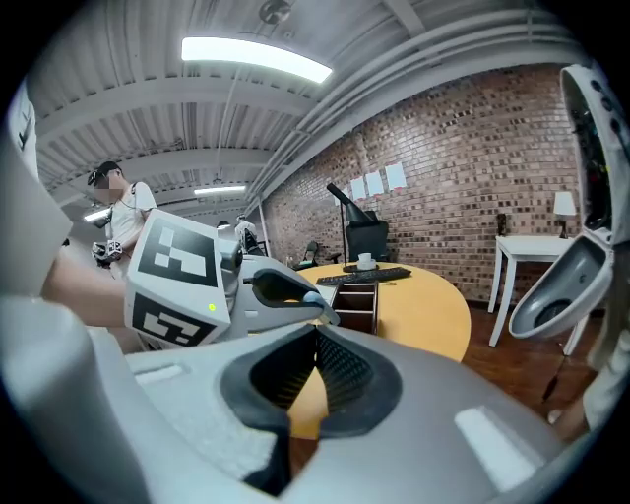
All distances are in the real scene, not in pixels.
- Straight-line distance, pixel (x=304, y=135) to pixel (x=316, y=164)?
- 58 cm
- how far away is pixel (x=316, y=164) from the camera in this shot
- 250 cm
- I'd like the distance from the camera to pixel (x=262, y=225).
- 488 cm
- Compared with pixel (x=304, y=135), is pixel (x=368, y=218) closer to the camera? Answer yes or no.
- Yes
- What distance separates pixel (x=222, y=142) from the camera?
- 218 cm
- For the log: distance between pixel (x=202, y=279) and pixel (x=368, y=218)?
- 83 cm
